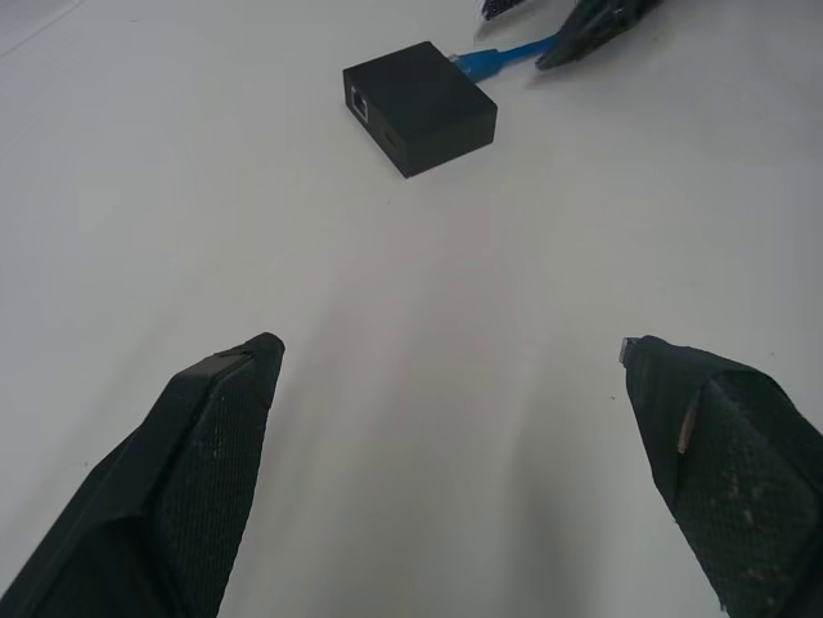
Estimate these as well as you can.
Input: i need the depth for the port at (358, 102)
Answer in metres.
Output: 0.216
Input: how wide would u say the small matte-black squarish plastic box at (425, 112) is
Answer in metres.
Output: 0.049
